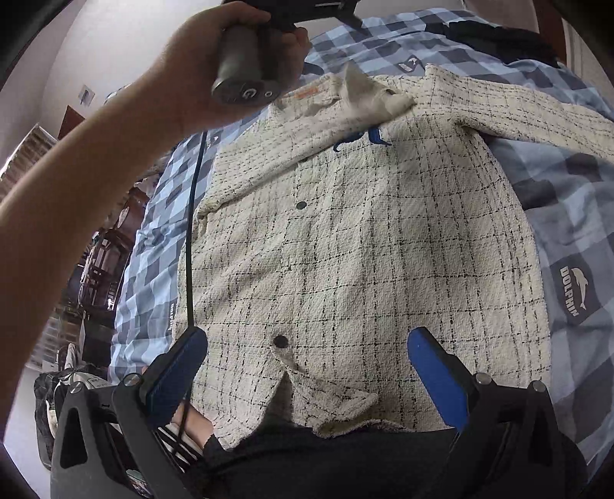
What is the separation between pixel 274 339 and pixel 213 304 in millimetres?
126

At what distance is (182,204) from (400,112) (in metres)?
0.555

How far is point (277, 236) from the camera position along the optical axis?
33.3cm

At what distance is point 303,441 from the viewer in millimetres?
153

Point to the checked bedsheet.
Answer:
(576, 214)

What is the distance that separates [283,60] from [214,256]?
1.043 feet

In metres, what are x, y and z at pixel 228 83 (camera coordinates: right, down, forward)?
(-0.037, -0.084, 0.085)

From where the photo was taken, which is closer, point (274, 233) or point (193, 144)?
point (274, 233)

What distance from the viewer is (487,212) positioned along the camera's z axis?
0.196 m

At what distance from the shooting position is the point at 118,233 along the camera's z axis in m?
2.007

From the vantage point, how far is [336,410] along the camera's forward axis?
0.190 meters

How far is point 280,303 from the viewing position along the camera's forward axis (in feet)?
0.915

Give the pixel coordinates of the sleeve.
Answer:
(517, 111)

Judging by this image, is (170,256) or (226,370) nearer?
(226,370)

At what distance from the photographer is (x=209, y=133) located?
70.8 cm

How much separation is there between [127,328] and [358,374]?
2.002 ft

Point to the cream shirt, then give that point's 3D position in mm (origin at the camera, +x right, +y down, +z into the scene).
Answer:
[356,238], at (55, -26, 256)

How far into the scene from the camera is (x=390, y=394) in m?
0.183

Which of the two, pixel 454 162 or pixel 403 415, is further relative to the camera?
pixel 454 162

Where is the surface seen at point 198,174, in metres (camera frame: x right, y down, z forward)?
(-0.305, -0.246, 0.589)
